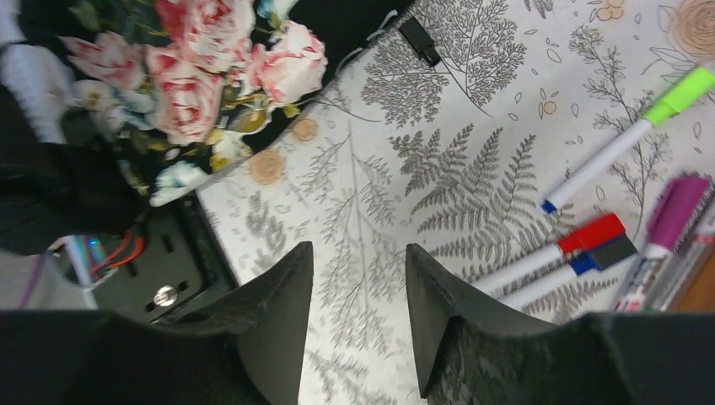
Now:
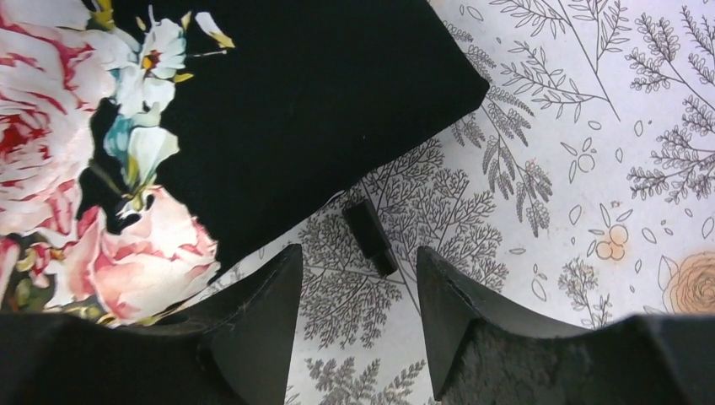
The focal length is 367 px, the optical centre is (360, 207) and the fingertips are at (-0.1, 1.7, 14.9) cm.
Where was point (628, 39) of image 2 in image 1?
out of view
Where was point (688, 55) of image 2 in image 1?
out of view
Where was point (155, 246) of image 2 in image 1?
[290, 52]
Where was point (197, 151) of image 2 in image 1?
out of view
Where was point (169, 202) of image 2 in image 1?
[296, 26]
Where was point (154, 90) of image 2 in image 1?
out of view
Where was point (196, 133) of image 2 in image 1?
out of view
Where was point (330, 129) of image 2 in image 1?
out of view
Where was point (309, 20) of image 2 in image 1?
out of view
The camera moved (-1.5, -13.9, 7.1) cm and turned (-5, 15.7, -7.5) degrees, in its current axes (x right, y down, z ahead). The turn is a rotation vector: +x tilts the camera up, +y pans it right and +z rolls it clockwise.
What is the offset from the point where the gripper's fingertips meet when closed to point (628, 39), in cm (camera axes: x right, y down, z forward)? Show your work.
In image 1: out of view, so can't triangulate
Depth by eye: about 16.6 cm
Right of the camera: about 12.3 cm
Down from the camera: about -7.7 cm
Offset = (right, down, depth) - fingertips = (12.3, -7.7, 16.6) - (-0.1, 1.7, 14.9) = (12.4, -9.4, 1.7) cm
Would closing now pinch that exact spot? no
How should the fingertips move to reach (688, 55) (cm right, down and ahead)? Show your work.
In image 1: out of view, so can't triangulate
Depth by eye: about 16.7 cm
Right of the camera: about 15.1 cm
Down from the camera: about -7.0 cm
Offset = (right, down, depth) - fingertips = (15.1, -7.0, 16.7) - (-0.1, 1.7, 14.9) = (15.2, -8.7, 1.8) cm
Would closing now pinch that exact spot? no
